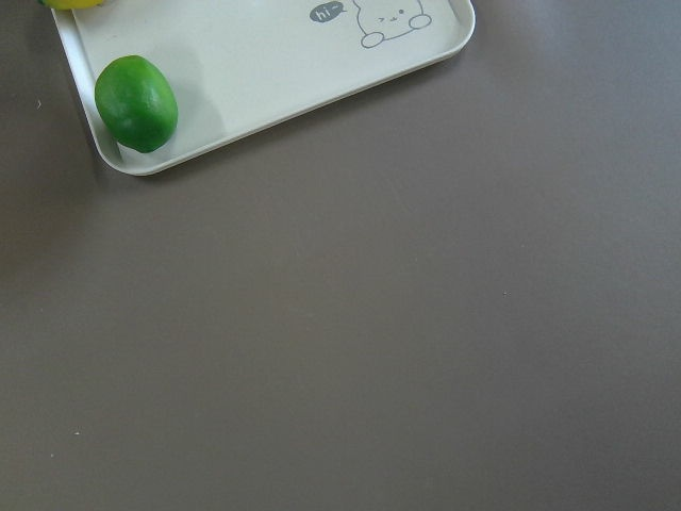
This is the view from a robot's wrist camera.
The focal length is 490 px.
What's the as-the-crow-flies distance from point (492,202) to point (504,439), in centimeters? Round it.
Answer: 17 centimeters
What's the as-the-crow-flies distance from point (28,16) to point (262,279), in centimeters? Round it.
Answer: 30 centimeters
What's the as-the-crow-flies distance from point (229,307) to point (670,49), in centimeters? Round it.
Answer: 39 centimeters
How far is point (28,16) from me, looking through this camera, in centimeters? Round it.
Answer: 40 centimeters
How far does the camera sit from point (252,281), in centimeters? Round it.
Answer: 36 centimeters
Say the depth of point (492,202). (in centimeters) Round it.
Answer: 37 centimeters
